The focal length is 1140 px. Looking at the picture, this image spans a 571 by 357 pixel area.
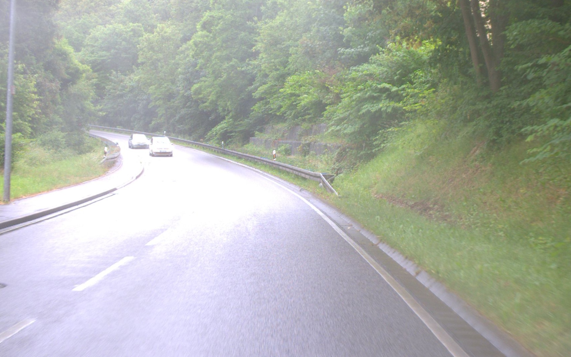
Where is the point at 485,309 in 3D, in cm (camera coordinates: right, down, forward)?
(187, 122, 1069)

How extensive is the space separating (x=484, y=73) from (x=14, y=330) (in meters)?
21.8

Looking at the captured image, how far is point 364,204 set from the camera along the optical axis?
28.8 metres

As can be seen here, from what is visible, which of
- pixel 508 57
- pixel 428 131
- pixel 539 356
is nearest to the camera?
pixel 539 356

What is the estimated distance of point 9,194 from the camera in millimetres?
27890

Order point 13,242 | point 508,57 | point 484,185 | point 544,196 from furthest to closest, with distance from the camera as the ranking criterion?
point 508,57
point 484,185
point 544,196
point 13,242

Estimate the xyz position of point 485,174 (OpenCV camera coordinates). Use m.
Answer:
(4.89, -0.10, 27.85)

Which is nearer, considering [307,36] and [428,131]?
[428,131]

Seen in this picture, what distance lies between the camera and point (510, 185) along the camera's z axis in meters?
25.2

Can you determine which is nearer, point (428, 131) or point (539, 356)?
point (539, 356)

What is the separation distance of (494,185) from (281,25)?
2003 inches

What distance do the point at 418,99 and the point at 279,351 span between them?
113 ft

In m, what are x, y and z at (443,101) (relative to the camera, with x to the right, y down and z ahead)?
(4.86, -2.35, 35.01)

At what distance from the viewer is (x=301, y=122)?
7173 centimetres

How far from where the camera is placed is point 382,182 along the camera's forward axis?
123ft

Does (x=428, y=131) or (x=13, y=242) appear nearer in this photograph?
(x=13, y=242)

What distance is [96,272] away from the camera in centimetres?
1454

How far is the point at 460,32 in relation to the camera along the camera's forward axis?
3083cm

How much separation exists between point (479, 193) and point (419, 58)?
17058 mm

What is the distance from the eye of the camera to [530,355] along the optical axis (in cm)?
850

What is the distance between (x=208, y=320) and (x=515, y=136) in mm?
18715

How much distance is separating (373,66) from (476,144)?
618 inches

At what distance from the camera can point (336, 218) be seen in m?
25.2
